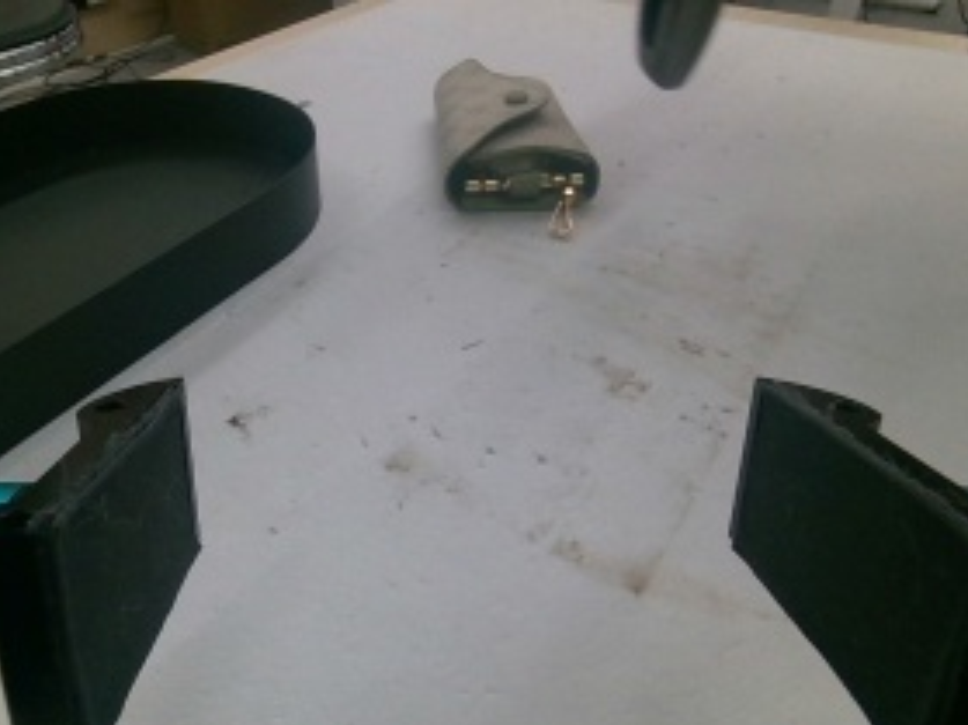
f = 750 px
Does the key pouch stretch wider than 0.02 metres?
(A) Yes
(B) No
A
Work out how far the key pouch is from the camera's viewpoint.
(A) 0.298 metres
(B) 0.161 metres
A
